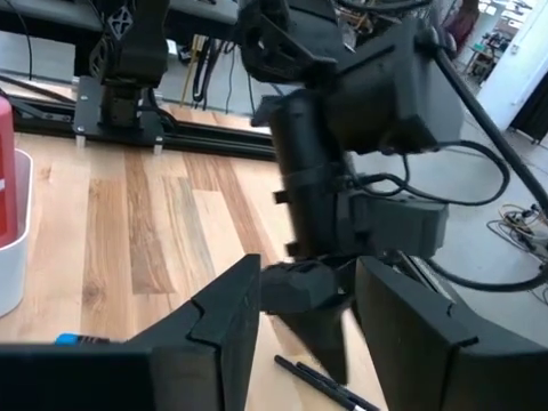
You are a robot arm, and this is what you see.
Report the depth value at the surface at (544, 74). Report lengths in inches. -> 199.2 inches.
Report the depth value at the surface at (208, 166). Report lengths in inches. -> 23.3 inches.
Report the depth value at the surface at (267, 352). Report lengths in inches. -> 13.8 inches.
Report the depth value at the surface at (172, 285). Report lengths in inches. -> 14.9 inches.
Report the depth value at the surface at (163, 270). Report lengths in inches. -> 15.4 inches.
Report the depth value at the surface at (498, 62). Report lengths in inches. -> 203.1 inches.
